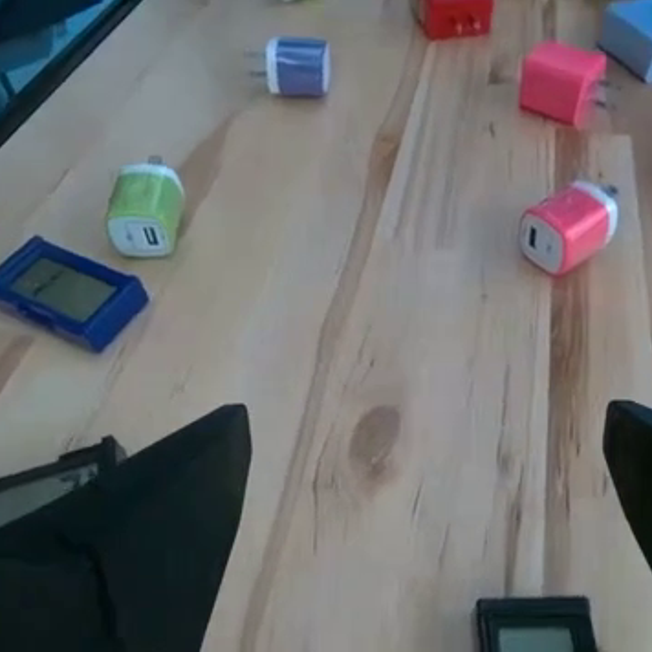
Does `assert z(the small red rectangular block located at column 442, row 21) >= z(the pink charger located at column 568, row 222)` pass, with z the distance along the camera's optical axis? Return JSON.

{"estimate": "yes"}

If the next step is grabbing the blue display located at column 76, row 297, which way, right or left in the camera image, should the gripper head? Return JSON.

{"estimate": "left"}

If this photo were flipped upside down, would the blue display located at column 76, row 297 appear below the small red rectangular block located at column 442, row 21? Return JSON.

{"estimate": "no"}

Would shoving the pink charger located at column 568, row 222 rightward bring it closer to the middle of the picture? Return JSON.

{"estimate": "no"}

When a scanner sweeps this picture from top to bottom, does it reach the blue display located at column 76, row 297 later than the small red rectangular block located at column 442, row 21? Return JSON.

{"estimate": "yes"}

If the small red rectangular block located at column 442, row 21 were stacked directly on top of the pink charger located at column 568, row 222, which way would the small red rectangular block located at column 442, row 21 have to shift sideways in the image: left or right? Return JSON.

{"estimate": "right"}

